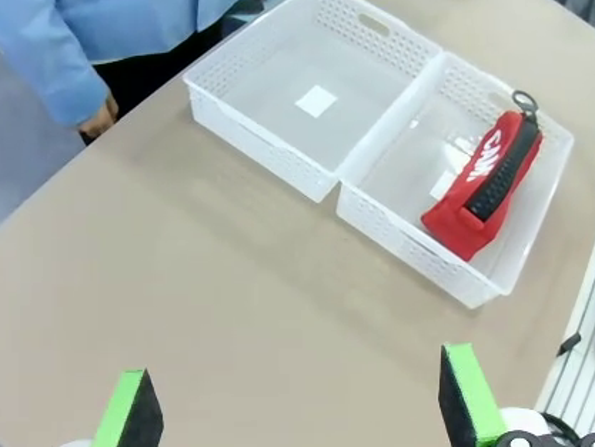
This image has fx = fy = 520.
Weighing the point at [177, 117] against the point at [22, 44] for camera distance, the nearer is the point at [22, 44].
The point at [39, 397] lies at roughly 0.439 m from the camera.
The point at [502, 6] is at a depth of 0.898 m.
From the viewpoint, the point at [521, 36] is farther than the point at [76, 193] by approximately 0.302 m.
The point at [46, 232] is at a depth of 0.526 m.
From the point at [22, 44] to the point at [76, 193] it is 0.193 m.
